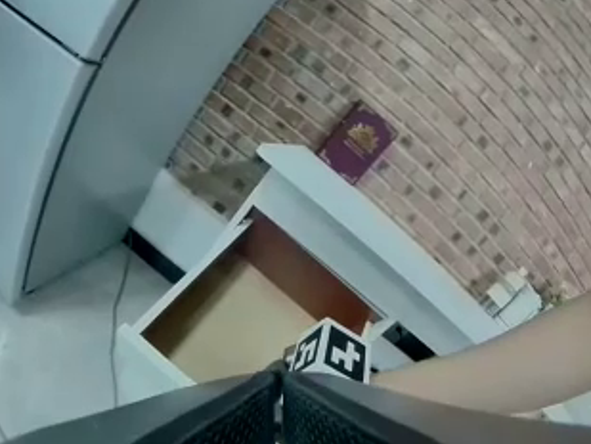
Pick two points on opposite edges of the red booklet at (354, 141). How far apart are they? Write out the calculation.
True size ≈ 15.8 cm
Edges: (337, 125), (376, 160)
Size in the image = √((376 - 337)² + (160 - 125)²) = 52 px
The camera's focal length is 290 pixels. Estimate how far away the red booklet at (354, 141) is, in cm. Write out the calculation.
Distance = focal length · true size / size in the image = 290 · 15.8 / 52 = 88.1 cm
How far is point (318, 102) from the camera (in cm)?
86.7
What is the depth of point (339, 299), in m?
0.503
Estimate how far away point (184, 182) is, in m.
1.029
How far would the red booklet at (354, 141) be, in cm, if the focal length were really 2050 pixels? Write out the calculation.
Distance = focal length · true size / size in the image = 2050 · 15.8 / 52 = 622.9 cm
